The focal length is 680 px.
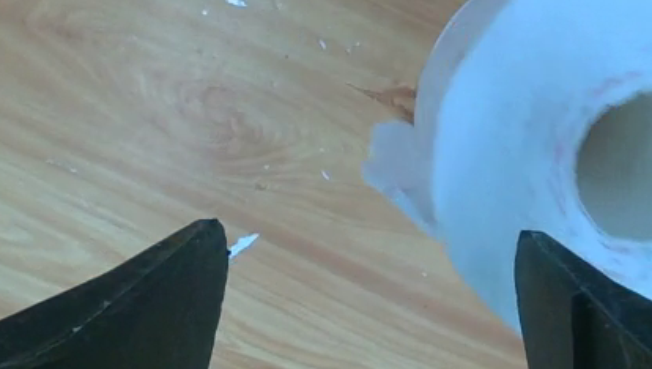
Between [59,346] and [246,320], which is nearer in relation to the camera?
[59,346]

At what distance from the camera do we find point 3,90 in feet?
0.957

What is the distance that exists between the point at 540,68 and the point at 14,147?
231 mm

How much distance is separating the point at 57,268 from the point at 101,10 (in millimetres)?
114

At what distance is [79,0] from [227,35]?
0.061m

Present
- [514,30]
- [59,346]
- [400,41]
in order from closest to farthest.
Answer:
[59,346] → [514,30] → [400,41]

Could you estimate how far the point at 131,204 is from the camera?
299 millimetres

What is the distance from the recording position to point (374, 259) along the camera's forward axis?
0.967 feet

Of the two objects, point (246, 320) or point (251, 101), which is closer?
point (251, 101)

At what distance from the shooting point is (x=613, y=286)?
0.101 metres

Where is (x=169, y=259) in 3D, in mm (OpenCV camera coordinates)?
(-27, 13, 121)

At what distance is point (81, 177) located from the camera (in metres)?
0.298

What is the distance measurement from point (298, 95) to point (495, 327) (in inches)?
5.25

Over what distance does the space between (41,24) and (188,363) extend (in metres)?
0.204

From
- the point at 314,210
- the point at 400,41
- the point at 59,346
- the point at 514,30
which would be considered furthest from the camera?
the point at 314,210

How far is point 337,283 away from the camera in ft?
0.980

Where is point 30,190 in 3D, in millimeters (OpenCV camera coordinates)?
(-125, 2, 302)

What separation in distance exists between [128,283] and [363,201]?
0.186 meters

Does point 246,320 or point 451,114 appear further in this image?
point 246,320

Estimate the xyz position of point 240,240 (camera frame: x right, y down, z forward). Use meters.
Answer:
(-0.036, 0.024, 0.298)

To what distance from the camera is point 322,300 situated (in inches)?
11.87

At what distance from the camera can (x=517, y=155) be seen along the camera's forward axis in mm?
162

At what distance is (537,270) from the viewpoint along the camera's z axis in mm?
121
